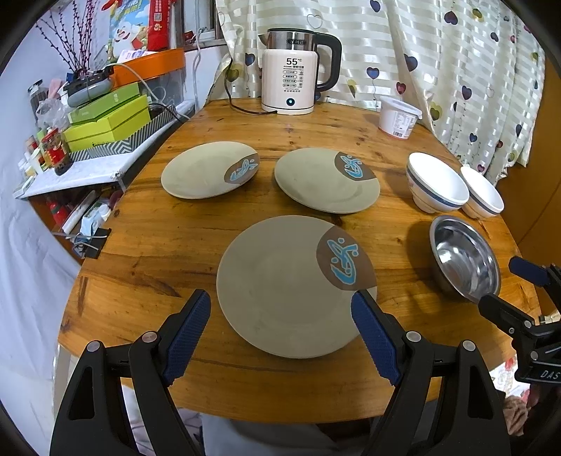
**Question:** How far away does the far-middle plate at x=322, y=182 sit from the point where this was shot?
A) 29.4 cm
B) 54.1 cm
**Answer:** A)

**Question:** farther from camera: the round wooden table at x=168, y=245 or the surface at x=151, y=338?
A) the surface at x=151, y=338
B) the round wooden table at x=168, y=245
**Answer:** B)

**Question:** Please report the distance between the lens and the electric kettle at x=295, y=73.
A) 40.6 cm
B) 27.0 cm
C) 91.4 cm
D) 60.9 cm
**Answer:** A)

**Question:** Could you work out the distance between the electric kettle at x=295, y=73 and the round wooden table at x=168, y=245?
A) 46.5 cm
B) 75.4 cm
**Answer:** A)

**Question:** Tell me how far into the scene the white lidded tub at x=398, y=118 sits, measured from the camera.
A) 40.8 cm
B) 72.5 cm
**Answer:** A)

